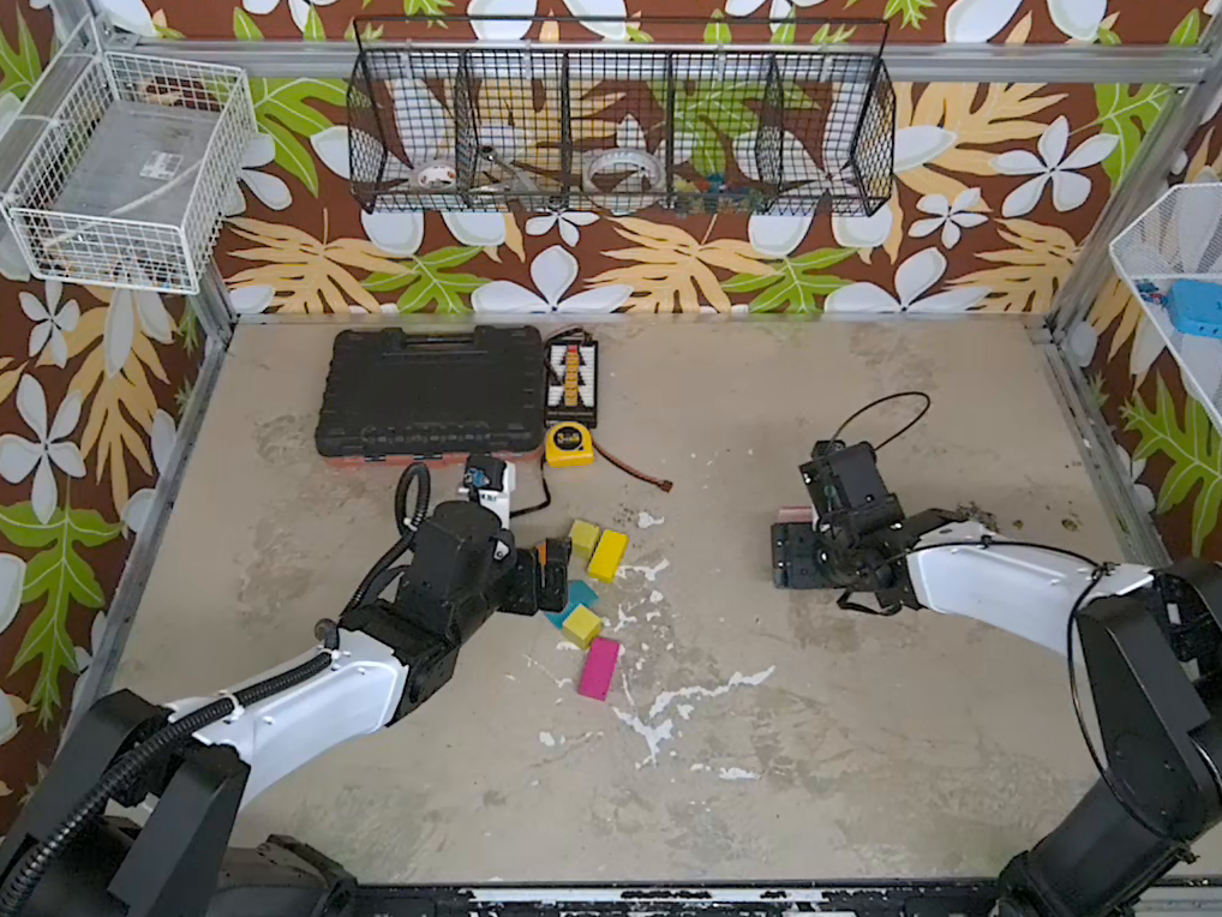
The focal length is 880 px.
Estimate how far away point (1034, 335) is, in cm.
123.5
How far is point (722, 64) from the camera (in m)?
0.932
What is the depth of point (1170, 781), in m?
0.472
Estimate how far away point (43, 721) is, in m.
0.877
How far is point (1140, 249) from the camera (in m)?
1.107
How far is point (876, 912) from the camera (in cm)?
77.7
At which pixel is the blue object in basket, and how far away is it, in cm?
(1198, 309), 87.5 cm
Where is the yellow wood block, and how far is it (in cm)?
(604, 567), 97.6 cm
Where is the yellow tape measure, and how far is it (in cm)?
(568, 443), 106.8 cm
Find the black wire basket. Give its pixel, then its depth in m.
(505, 114), 1.007 m
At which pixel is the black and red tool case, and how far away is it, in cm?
(391, 395), 109.7 cm
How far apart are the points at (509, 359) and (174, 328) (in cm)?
44.2
